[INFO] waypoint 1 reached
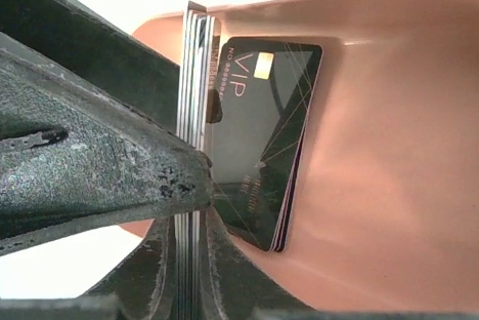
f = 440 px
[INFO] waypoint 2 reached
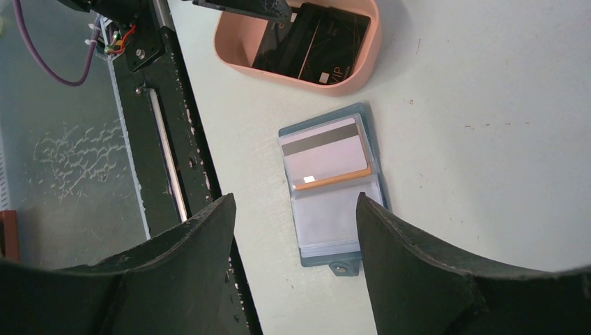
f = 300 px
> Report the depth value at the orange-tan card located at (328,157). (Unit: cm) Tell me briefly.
Roughly 32.0 cm from the viewpoint.
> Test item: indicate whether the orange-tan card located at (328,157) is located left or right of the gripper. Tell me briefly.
Going by the photo, right.
